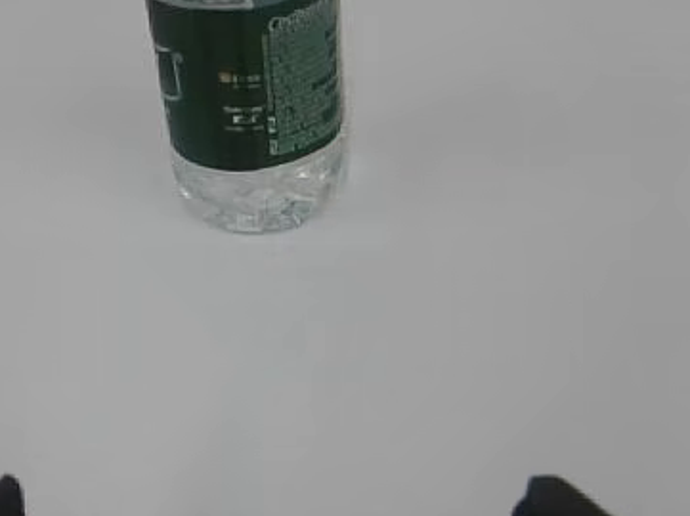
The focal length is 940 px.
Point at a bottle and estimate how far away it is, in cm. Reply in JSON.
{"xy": [241, 75], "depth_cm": 27.5}
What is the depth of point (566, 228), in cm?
30.8
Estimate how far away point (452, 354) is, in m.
0.27
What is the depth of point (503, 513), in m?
0.23
